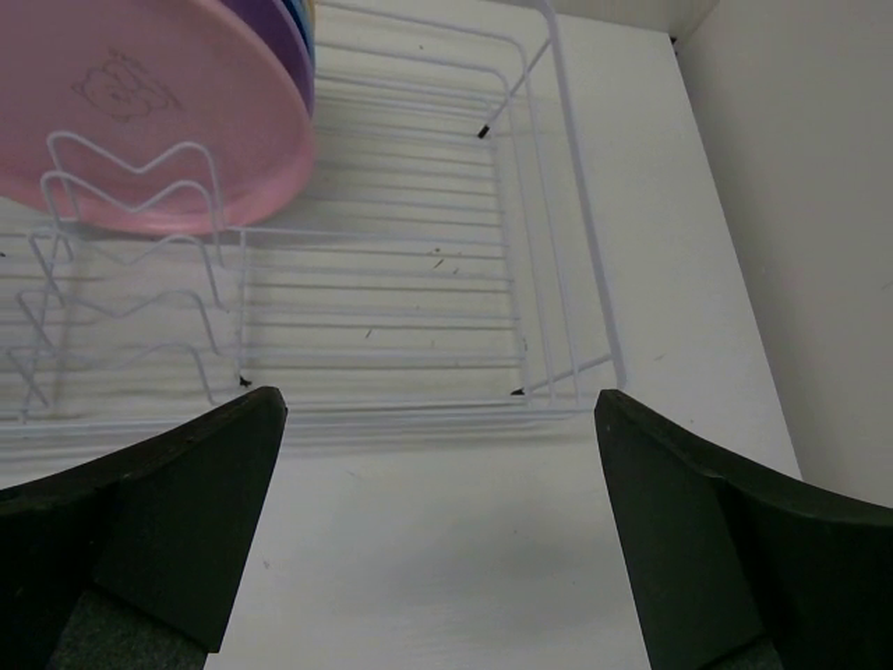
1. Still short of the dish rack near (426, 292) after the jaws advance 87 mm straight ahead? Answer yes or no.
yes
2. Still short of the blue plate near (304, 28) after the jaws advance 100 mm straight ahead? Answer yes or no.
yes
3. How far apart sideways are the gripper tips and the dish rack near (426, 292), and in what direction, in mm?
left: 20 mm
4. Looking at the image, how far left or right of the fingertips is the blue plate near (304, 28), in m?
left: 0.079 m
